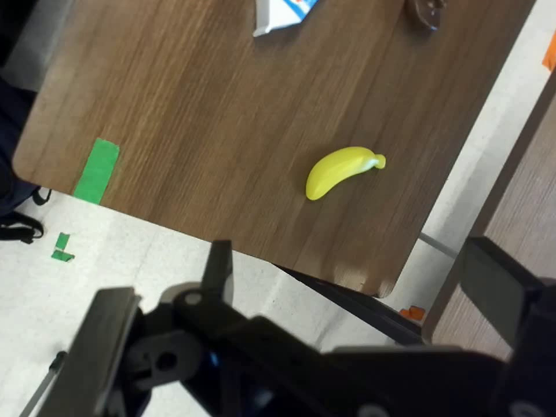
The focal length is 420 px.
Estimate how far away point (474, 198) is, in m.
1.550
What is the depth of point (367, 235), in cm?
54.6
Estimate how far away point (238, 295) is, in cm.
137.1
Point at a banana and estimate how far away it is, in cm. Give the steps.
Position in the image: (340, 171)
Edges: (305, 185), (373, 152)
Apparent size = √((373 - 305)² + (185 - 152)²) = 76 px
Actual size ≈ 8.7 cm
Depth = focal length · actual size / apparent size = 420 · 8.7 / 76 = 48.1 cm
